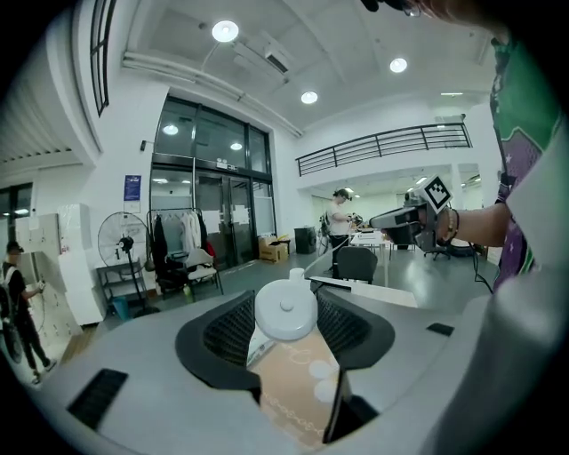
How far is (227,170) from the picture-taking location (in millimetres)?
3334

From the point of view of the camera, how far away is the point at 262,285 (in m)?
2.407

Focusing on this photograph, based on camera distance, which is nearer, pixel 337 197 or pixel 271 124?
pixel 337 197

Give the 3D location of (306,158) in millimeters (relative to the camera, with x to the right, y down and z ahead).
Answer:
(909, -2892, 5313)

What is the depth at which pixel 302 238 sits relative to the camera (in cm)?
453.6

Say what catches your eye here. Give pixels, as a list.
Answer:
- white round tape measure (287, 309)

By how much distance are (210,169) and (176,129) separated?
1.358 metres

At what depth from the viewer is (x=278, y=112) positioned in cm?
432.2

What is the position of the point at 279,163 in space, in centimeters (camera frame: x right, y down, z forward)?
(-19.2, -235.5, 469.4)

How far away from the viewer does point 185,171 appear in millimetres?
2552

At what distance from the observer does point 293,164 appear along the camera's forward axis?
5.373 m

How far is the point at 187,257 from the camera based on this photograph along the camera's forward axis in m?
2.525

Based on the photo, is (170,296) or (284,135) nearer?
(170,296)

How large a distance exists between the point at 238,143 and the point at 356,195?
6172mm

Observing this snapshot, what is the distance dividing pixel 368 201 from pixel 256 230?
5.969 m

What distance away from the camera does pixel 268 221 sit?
183.16 inches

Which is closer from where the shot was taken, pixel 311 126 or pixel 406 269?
pixel 406 269

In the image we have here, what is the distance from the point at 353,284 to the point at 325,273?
7.343ft
